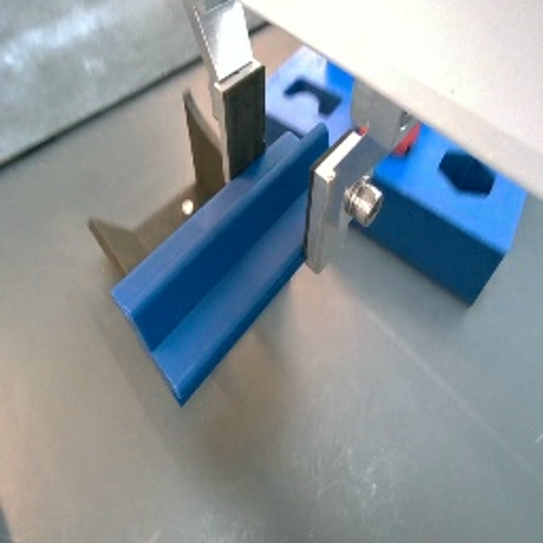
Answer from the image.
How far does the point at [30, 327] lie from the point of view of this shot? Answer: Looks like 25.1 centimetres.
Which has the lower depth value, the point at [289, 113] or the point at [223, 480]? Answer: Going with the point at [223, 480].
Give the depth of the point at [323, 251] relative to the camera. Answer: About 12.1 centimetres.
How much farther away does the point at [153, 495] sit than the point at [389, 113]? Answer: Around 10.0 centimetres deeper.
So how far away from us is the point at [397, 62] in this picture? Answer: I'd estimate 6.7 centimetres.
